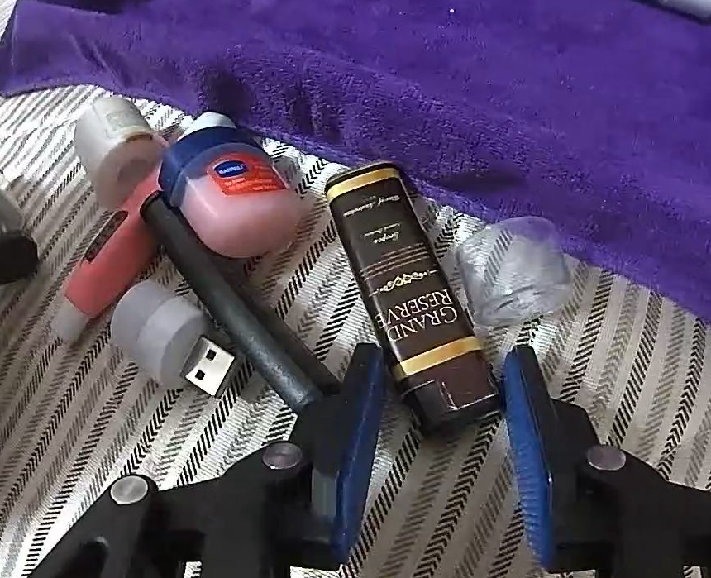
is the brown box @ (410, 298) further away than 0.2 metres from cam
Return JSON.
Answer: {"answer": false}
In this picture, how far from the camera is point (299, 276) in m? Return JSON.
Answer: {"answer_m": 0.144}
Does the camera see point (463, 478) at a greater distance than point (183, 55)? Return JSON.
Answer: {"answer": false}
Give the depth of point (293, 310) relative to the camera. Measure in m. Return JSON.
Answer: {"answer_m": 0.140}
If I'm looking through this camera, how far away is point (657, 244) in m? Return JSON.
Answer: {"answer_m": 0.111}
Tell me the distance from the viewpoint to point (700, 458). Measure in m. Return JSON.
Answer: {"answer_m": 0.105}
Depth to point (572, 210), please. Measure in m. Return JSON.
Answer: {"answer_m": 0.118}
